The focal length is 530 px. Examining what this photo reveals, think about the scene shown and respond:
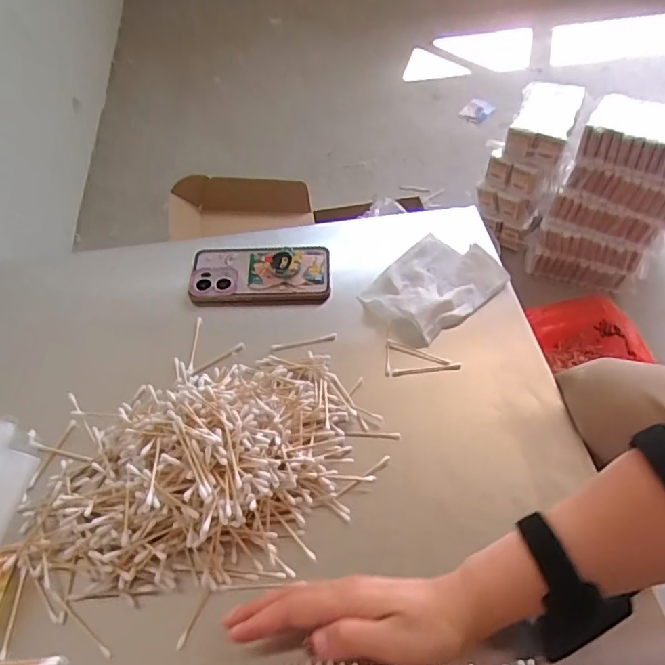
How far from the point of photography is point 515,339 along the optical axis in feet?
1.882

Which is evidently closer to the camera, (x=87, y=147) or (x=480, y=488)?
(x=480, y=488)

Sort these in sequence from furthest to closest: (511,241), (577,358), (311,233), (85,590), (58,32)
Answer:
(58,32)
(511,241)
(577,358)
(311,233)
(85,590)

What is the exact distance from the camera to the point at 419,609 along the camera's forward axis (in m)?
0.340

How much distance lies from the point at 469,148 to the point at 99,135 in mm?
1026

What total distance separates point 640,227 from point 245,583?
943 mm

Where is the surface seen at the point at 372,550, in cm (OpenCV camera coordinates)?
(3.4, 18.6, 45.4)

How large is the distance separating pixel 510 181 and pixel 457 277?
2.012ft

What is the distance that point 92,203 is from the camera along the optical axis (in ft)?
4.480

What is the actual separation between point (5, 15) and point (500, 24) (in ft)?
5.376

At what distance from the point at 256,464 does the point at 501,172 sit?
914 millimetres

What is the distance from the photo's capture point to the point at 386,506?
0.470 meters

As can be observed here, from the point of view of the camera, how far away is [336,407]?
0.513m

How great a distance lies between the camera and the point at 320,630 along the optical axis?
1.128ft

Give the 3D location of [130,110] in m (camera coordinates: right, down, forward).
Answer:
(-0.620, -0.682, 1.637)

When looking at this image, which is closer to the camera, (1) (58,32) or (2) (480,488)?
(2) (480,488)

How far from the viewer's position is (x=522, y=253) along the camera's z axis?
1.169m

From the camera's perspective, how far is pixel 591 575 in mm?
336

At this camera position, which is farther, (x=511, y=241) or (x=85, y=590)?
(x=511, y=241)

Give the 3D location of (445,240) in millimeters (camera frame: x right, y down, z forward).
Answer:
(155, -126, 728)

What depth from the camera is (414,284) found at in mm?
604

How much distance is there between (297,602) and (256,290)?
34.1 centimetres

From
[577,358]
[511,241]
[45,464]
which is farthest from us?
[511,241]
